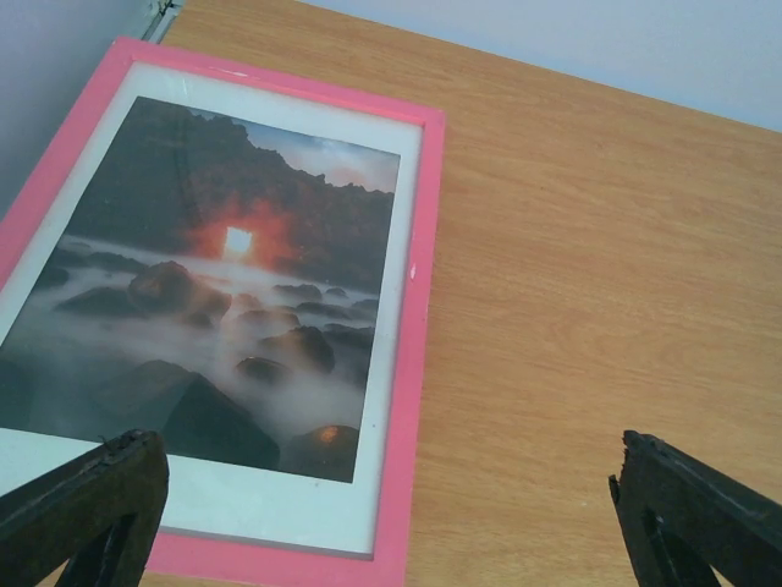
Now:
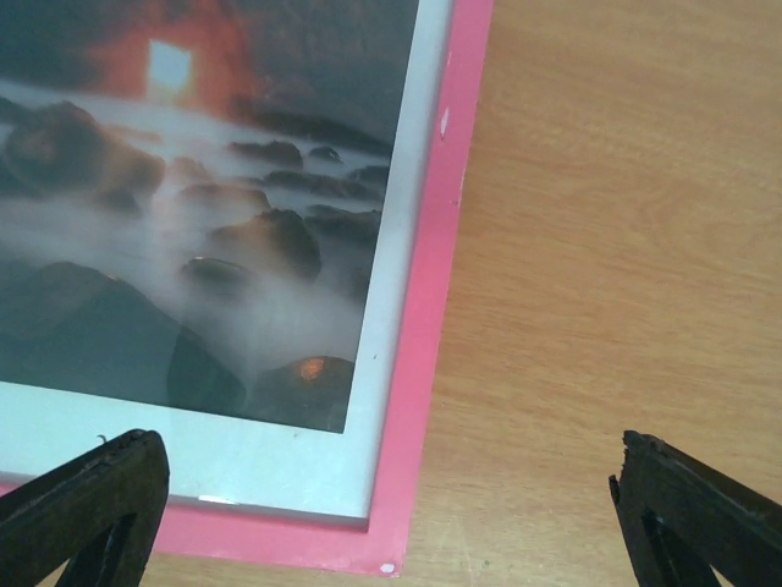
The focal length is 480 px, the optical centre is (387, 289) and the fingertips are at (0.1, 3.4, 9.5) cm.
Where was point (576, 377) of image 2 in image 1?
[521, 444]
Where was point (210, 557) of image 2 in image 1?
[251, 584]
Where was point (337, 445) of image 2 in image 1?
[348, 493]
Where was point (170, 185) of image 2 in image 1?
[234, 311]
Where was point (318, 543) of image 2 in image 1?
[335, 575]
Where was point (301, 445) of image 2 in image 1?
[321, 493]
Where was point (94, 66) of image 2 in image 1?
[190, 241]
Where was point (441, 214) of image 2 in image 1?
[414, 329]
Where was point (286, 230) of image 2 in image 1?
[311, 339]
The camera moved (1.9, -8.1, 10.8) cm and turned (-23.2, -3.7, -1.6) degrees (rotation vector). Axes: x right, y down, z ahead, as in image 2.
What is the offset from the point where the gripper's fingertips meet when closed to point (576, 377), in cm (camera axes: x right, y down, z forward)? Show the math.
Same point in image 1: (521, 444)
Lens distortion: small
With the camera's turn undone = (521, 444) rotated by (23.2, 3.7, 1.6) degrees = (547, 249)
Parallax in y = 249 - 377 = -128 px
Pixels from centre = 249 - 289 = -40 px
Depth = (focal length * move down - pixels from centre * move ahead) / parallax = (480 * (-8.1) - (-40) * 10.8) / (-128) = (-3888 - (-432)) / (-128) = -3456 / (-128) = 27.0 cm
Right of the camera = (x - centre x) * depth / focal length = (576 - 387) * 27.0 / 480 = 10.6 cm
Down from the camera = (y - centre y) * depth / focal length = (377 - 289) * 27.0 / 480 = 5.0 cm
From the fingertips = (right, down, depth) - fingertips = (10.6, 5.0, 27.0) - (0.1, 3.4, 9.5) = (10.5, 1.6, 17.5) cm
Would closing now pinch that exact spot? no
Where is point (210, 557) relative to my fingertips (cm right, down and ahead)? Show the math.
Same point in image 1: (251, 584)
Lens distortion: small
With the camera's turn undone = (251, 584) rotated by (23.2, 3.7, 1.6) degrees = (296, 355)
Parallax in y = 355 - 557 = -202 px
Pixels from centre = 355 - 289 = 66 px
Depth = (focal length * move down - pixels from centre * move ahead) / parallax = (480 * (-8.1) - 66 * 10.8) / (-202) = (-3888 - 712.8) / (-202) = -4600.8 / (-202) = 22.8 cm
Right of the camera = (x - centre x) * depth / focal length = (210 - 387) * 22.8 / 480 = -8.4 cm
Down from the camera = (y - centre y) * depth / focal length = (557 - 289) * 22.8 / 480 = 12.7 cm
From the fingertips = (right, down, depth) - fingertips = (-8.4, 12.7, 22.8) - (0.1, 3.4, 9.5) = (-8.5, 9.3, 13.3) cm
Would closing now pinch that exact spot? no
